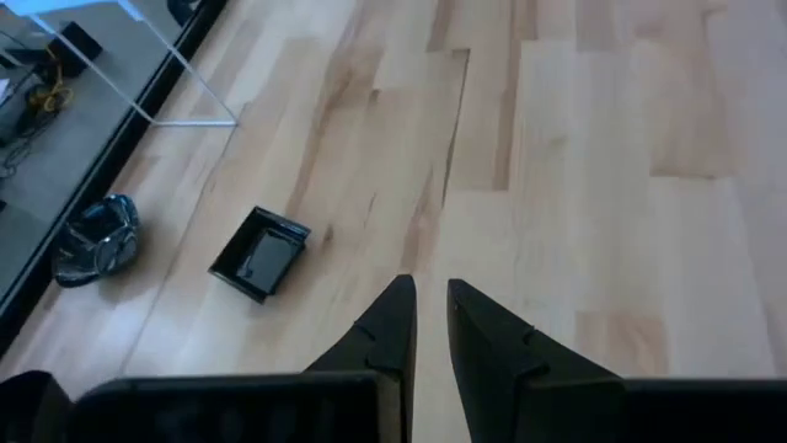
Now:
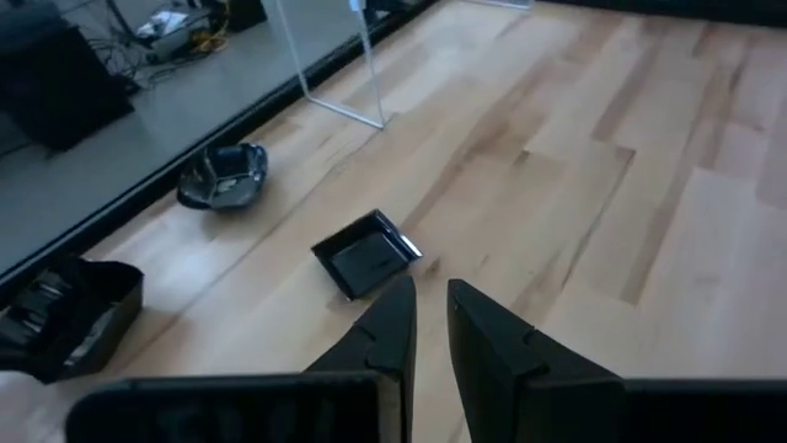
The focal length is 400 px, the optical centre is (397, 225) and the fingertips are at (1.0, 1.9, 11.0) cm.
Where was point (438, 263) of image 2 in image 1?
[331, 231]
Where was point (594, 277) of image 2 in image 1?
[466, 177]
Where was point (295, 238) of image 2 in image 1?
[194, 267]
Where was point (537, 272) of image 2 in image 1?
[419, 198]
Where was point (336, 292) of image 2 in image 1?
[249, 299]
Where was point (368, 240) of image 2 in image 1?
[260, 239]
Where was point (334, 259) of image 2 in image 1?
[235, 270]
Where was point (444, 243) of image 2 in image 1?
[330, 208]
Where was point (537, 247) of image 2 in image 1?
[412, 176]
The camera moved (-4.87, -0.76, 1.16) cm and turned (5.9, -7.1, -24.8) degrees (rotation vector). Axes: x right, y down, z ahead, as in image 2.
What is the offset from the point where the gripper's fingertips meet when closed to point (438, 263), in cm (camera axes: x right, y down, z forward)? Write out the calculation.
In image 1: (331, 231)
Lens distortion: small
Corrected for the turn = (331, 231) rotated by (-5.9, 7.1, 24.8) degrees = (374, 253)
Shift in x = 374 - 438 = -64 px
Pixels from centre = 374 - 397 = -23 px
Depth = (focal length * move right - pixels from centre * move ahead) / shift = (400 * (-4.87) - (-23) * 1.16) / (-64) = (-1948 - (-26.68)) / (-64) = -1921.32 / (-64) = 30.0 cm
Right of the camera = (x - centre x) * depth / focal length = (438 - 397) * 30.0 / 400 = 3.1 cm
Down from the camera = (y - centre y) * depth / focal length = (263 - 225) * 30.0 / 400 = 2.9 cm
From the fingertips = (right, down, depth) - fingertips = (3.1, 2.9, 30.0) - (1.0, 1.9, 11.0) = (2.1, 1.0, 19.0) cm
Between the fingers? no
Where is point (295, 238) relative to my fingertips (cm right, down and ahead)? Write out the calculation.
In image 1: (194, 267)
Lens distortion: small
Corrected for the turn = (194, 267) rotated by (-5.9, 7.1, 24.8) degrees = (243, 229)
Shift in x = 243 - 295 = -52 px
Pixels from centre = 243 - 397 = -154 px
Depth = (focal length * move right - pixels from centre * move ahead) / shift = (400 * (-4.87) - (-154) * 1.16) / (-52) = (-1948 - (-178.64)) / (-52) = -1769.36 / (-52) = 34.0 cm
Right of the camera = (x - centre x) * depth / focal length = (295 - 397) * 34.0 / 400 = -8.7 cm
Down from the camera = (y - centre y) * depth / focal length = (238 - 225) * 34.0 / 400 = 1.1 cm
From the fingertips = (right, down, depth) - fingertips = (-8.7, 1.1, 34.0) - (1.0, 1.9, 11.0) = (-9.7, -0.8, 23.0) cm
Between the fingers? no
